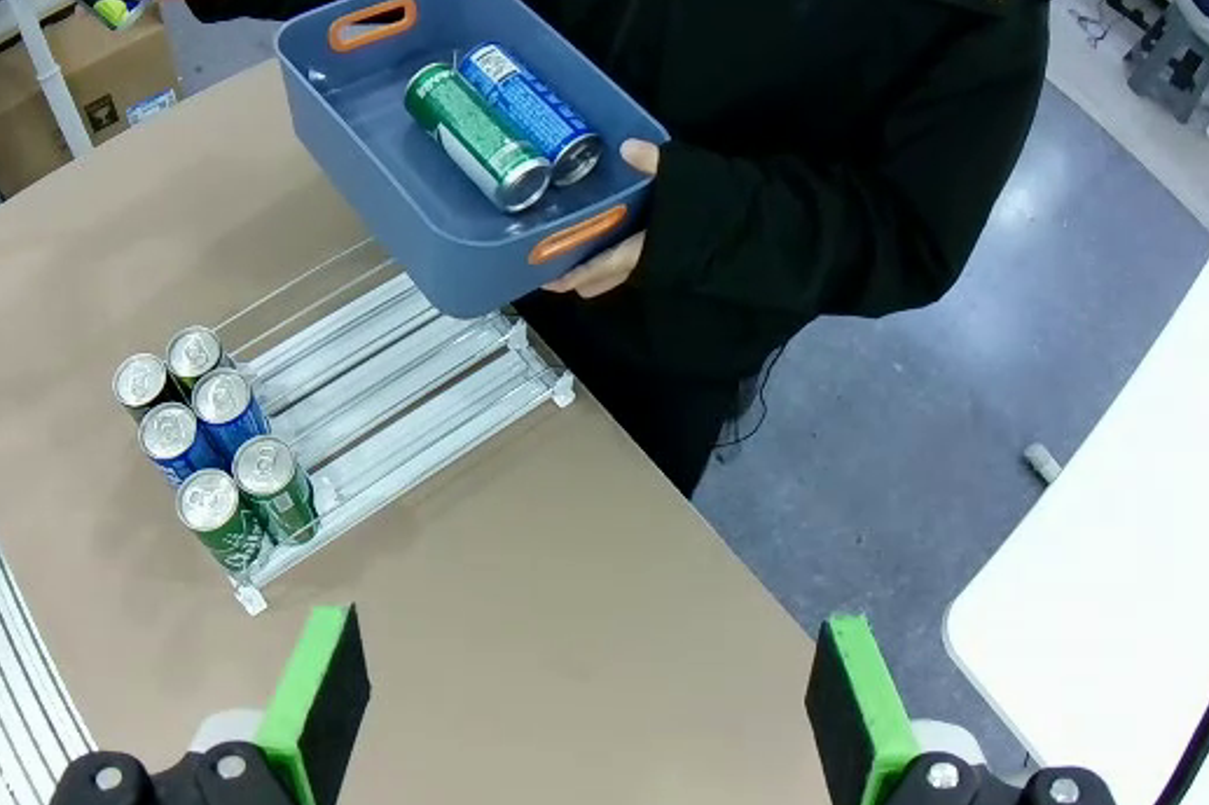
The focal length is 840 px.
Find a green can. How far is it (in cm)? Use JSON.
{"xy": [485, 143], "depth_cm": 60.3}
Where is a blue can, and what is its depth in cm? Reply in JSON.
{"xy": [532, 106], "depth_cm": 61.5}
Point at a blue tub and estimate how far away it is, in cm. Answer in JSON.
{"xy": [473, 258], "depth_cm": 53.4}
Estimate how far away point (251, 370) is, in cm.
82.1
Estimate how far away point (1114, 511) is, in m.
0.85
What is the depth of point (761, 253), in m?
0.61
